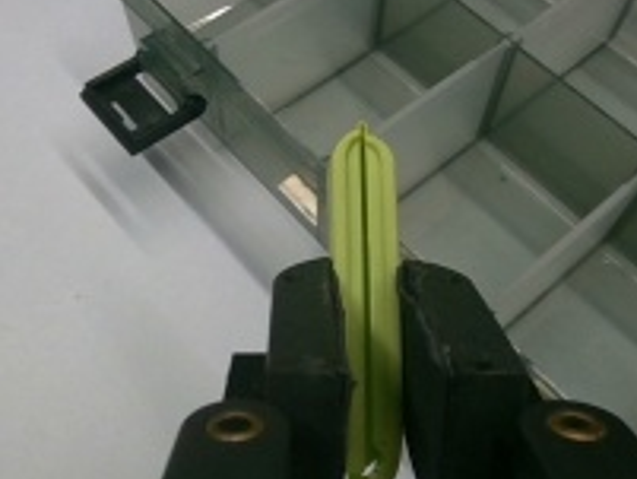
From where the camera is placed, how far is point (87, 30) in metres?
0.238

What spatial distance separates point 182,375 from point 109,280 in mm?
36

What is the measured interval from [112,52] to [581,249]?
16.1 cm

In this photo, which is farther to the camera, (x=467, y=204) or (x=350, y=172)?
(x=467, y=204)

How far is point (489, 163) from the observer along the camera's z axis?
0.212 meters

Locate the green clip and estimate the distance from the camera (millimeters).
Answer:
(366,239), 89 millimeters

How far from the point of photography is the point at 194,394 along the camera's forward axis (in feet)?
0.577

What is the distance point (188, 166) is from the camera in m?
0.211

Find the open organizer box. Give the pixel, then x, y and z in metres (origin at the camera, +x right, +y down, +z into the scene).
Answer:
[591, 137], at (0.069, -0.026, 0.178)

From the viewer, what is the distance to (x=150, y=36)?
18.9 centimetres

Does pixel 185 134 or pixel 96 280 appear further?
pixel 185 134

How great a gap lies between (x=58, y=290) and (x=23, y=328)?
1.4 cm

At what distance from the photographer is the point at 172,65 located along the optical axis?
0.187 m

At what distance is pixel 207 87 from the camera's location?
0.183m

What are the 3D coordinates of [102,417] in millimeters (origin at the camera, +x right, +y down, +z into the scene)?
(-55, 45, 173)

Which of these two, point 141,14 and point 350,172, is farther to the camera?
point 141,14

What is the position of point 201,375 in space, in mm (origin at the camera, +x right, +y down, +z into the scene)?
(-31, 36, 178)

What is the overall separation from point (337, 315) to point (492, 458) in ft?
0.078

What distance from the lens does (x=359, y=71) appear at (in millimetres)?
229
